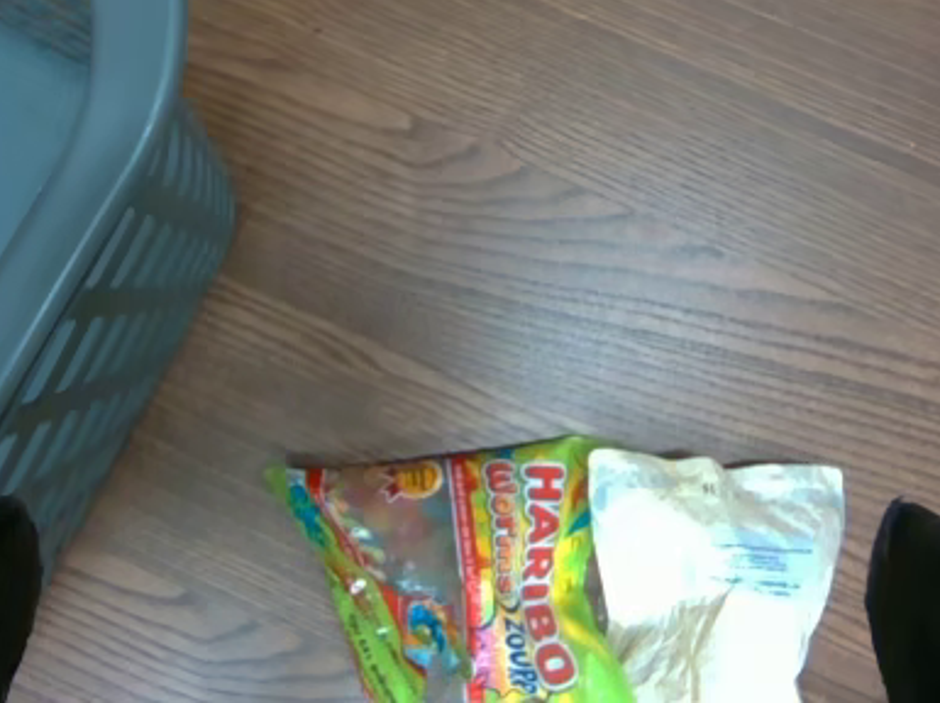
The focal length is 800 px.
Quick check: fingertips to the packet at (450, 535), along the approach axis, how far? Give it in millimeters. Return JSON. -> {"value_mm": 220}
